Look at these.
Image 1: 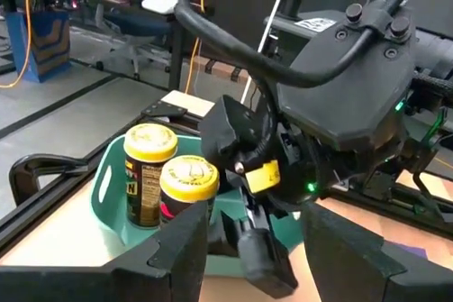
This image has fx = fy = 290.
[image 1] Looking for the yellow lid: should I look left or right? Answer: left
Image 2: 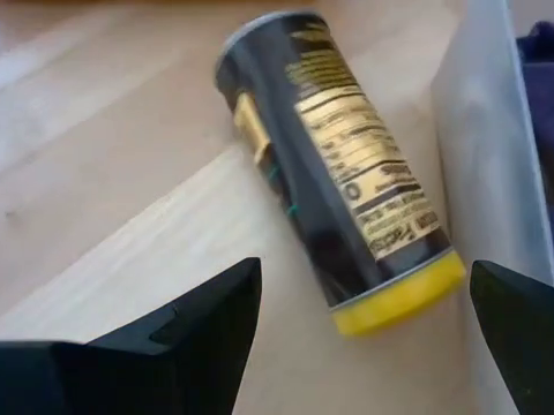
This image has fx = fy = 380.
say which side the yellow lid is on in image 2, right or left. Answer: right
